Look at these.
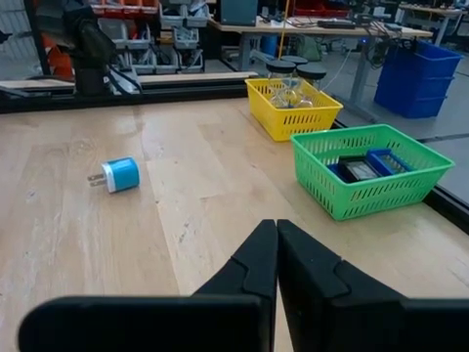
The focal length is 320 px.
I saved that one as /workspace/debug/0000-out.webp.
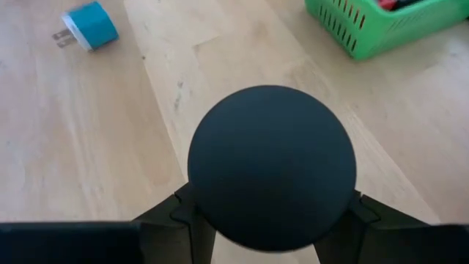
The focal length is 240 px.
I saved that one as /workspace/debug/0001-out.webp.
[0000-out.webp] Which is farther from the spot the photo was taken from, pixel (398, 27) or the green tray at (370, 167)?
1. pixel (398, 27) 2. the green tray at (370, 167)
1. pixel (398, 27)

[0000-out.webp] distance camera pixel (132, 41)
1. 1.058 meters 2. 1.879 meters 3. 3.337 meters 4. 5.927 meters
2. 1.879 meters

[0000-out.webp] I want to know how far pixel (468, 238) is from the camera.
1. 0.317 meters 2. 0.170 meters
1. 0.317 meters

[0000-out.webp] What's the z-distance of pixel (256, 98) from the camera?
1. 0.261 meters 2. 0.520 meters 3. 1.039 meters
2. 0.520 meters

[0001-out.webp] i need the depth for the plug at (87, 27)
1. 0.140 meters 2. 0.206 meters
2. 0.206 meters

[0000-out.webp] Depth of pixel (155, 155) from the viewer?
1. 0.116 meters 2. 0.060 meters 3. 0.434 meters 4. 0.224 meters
3. 0.434 meters

